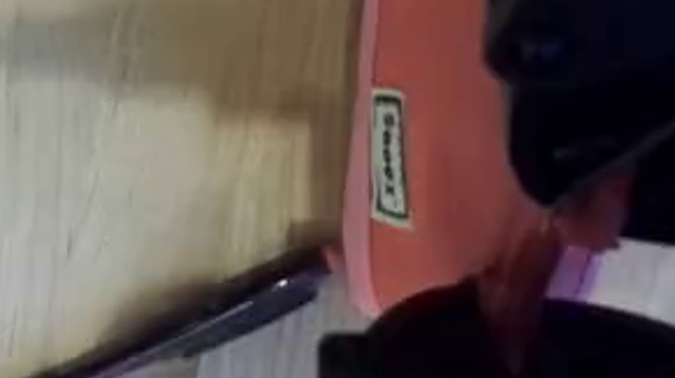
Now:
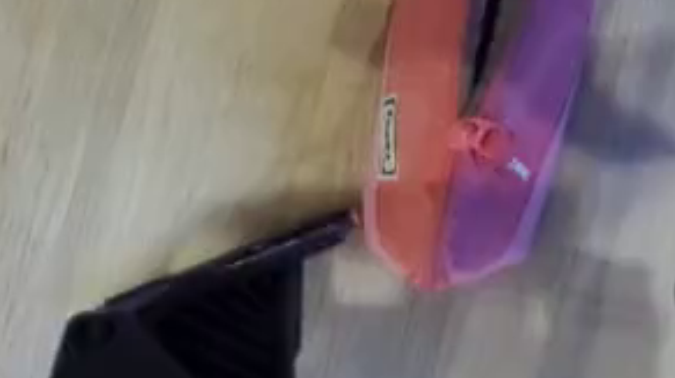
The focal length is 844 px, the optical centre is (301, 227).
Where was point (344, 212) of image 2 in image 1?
[312, 255]
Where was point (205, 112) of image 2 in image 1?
[75, 116]
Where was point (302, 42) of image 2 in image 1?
out of view
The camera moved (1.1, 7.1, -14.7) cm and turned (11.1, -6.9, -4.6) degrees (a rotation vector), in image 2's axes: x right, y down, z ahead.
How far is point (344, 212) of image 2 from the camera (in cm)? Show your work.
Same point in image 1: (312, 255)
Lens distortion: small
Corrected for the turn = (312, 255) rotated by (-11.1, 6.9, 4.6) degrees = (407, 428)
Shift in y = 428 - 212 = 216 px
Pixels from centre = 428 - 227 = 201 px
Depth = (focal length × move down - pixels from centre × move ahead) / shift = (844 × 7.1 - 201 × (-14.7)) / 216 = (5992.4 - (-2954.7)) / 216 = 8947.1 / 216 = 41.4 cm
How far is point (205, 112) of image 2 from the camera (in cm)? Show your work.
Same point in image 1: (75, 116)
Lens distortion: small
Corrected for the turn = (75, 116) rotated by (-11.1, 6.9, 4.6) degrees = (185, 268)
Shift in y = 268 - 112 = 156 px
Pixels from centre = 268 - 227 = 41 px
Depth = (focal length × move down - pixels from centre × move ahead) / shift = (844 × 7.1 - 41 × (-14.7)) / 156 = (5992.4 - (-602.7)) / 156 = 6595.1 / 156 = 42.3 cm
